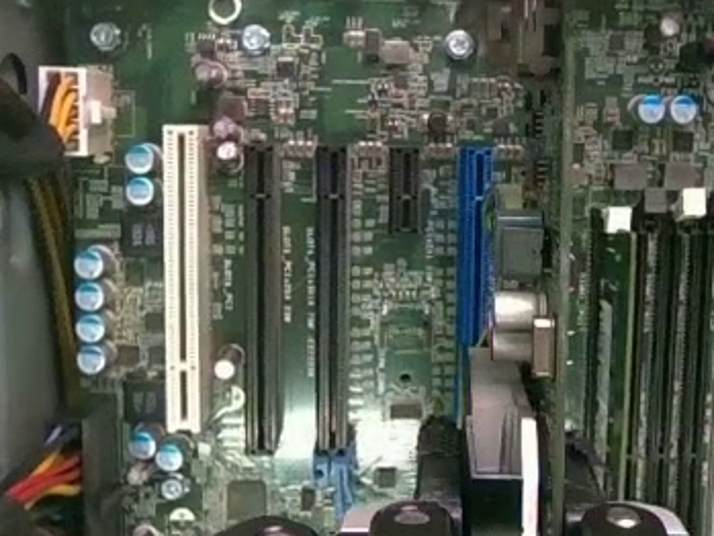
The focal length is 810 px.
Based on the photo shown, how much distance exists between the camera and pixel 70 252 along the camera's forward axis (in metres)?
0.24

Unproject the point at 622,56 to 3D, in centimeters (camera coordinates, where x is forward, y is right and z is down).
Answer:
(22.6, 7.8, -6.2)

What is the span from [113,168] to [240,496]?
103 millimetres

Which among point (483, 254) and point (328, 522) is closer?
point (483, 254)

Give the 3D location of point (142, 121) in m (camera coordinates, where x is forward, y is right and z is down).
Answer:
(0.237, -0.061, -0.042)

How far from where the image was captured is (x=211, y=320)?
0.24m

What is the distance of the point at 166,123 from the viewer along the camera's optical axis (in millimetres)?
237

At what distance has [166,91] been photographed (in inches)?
9.28

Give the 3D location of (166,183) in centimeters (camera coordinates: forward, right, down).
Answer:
(22.6, -5.1, -2.3)

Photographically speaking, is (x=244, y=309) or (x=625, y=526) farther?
(x=244, y=309)

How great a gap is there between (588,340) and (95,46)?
166 millimetres

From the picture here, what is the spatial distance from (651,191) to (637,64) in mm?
41

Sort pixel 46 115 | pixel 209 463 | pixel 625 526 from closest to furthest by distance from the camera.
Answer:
1. pixel 625 526
2. pixel 46 115
3. pixel 209 463

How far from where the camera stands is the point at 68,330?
0.804ft

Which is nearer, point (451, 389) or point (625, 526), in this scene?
point (625, 526)

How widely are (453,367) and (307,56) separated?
0.10 metres

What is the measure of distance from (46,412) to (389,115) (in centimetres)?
12.9

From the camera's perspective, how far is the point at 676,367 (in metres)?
0.24

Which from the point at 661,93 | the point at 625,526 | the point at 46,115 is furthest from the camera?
the point at 661,93

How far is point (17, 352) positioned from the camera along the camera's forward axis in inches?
8.96

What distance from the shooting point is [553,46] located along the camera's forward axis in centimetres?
12.3

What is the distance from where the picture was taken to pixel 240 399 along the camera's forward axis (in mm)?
247
